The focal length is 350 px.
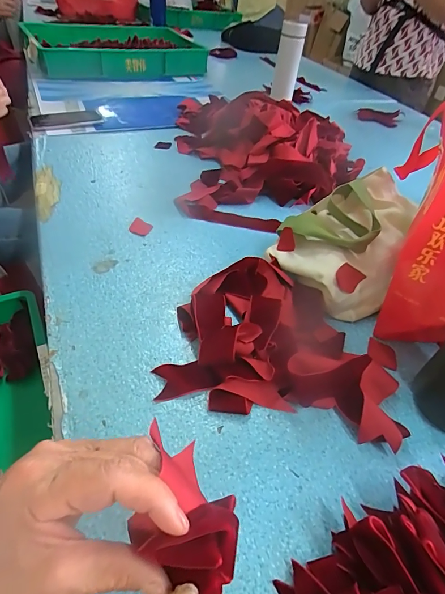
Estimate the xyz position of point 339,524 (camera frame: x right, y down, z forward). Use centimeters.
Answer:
(9.8, 19.0, 29.2)

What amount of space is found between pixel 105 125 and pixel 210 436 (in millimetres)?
775

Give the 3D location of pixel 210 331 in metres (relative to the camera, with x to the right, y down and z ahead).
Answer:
(-0.013, 0.039, 0.392)

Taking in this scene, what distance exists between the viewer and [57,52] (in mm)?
1014

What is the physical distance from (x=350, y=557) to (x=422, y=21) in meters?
1.529

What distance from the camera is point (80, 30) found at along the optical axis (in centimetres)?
124.5

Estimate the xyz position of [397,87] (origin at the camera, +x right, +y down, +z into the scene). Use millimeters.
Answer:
(647, -777, 1293)

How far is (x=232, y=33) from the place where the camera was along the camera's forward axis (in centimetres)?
163.3

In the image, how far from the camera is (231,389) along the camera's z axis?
36.1 centimetres

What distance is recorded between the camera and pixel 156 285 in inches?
18.72

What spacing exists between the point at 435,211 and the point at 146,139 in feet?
2.197

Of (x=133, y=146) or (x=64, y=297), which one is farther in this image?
(x=133, y=146)

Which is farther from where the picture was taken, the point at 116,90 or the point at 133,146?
the point at 116,90

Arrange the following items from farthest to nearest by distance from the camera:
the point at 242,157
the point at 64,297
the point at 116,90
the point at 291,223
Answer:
the point at 116,90 → the point at 242,157 → the point at 291,223 → the point at 64,297

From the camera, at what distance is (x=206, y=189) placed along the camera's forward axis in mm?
666

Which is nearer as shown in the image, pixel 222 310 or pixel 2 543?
pixel 2 543

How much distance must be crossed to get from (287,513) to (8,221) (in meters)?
0.779

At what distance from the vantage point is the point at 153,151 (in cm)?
78.8

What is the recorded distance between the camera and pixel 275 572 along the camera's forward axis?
0.873ft

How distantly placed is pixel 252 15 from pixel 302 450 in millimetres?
2229

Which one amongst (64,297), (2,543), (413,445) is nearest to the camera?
(2,543)

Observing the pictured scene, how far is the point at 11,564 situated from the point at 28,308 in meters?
0.584

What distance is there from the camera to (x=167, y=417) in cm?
34.6
